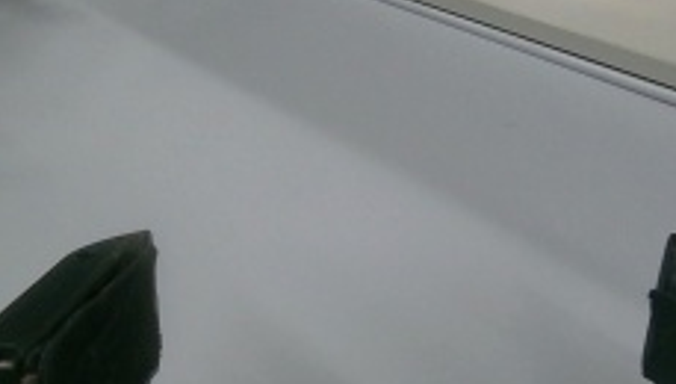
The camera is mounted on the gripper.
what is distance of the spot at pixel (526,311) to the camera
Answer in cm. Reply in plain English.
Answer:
Seen from the camera, the spot at pixel (526,311) lies at a depth of 17.5 centimeters.
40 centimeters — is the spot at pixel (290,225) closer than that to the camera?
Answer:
Yes
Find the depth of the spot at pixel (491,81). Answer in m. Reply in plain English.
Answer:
In this image, the depth of the spot at pixel (491,81) is roughly 0.250 meters.
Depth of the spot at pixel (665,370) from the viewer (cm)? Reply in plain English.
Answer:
The spot at pixel (665,370) lies at roughly 8.3 centimeters from the camera.
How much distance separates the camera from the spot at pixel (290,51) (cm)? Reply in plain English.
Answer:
From where the picture was taken, the spot at pixel (290,51) is about 28.8 centimeters away.
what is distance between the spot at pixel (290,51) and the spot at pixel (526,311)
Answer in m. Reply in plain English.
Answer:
The Euclidean distance from the spot at pixel (290,51) to the spot at pixel (526,311) measures 0.164 meters.
